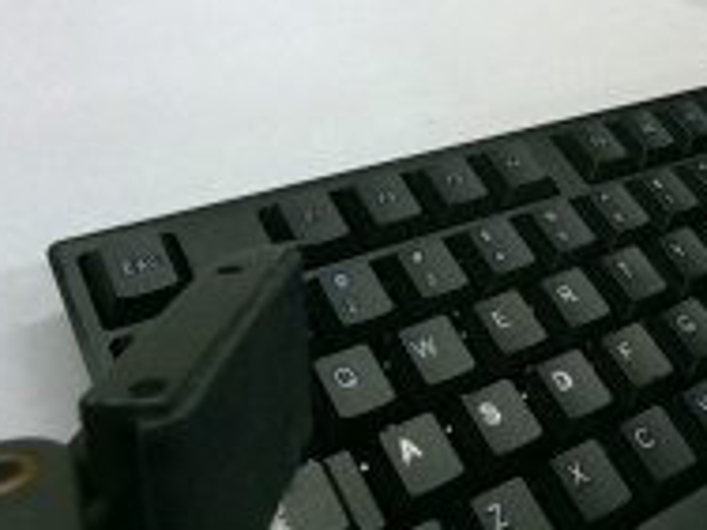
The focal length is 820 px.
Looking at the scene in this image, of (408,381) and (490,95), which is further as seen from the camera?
(490,95)

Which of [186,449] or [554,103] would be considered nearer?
[186,449]

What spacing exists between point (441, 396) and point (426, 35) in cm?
15.2

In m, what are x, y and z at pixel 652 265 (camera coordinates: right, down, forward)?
(0.076, 0.000, 0.198)

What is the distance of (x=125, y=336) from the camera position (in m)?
0.17

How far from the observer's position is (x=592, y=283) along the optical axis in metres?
0.19

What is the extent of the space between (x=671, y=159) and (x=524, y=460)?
0.11 metres

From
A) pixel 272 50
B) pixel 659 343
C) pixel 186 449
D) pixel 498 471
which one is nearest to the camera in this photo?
pixel 186 449

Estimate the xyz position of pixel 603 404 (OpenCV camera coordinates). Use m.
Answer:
(0.052, 0.029, 0.166)

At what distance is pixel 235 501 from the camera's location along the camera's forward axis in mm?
81

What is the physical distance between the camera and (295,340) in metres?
0.10

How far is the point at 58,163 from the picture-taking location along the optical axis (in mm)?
216

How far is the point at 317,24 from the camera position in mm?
270

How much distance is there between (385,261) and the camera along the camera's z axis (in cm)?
18.5

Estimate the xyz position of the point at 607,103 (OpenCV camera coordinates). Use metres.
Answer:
(0.086, -0.055, 0.267)

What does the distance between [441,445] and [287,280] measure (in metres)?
0.07

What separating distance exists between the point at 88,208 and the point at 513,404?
11.3 cm

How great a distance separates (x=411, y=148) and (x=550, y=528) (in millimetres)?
123

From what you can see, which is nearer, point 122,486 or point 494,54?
point 122,486

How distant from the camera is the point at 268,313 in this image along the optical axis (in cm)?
8.9

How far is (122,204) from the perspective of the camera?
21.1 centimetres

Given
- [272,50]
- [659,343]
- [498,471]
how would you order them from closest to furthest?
[498,471] → [659,343] → [272,50]
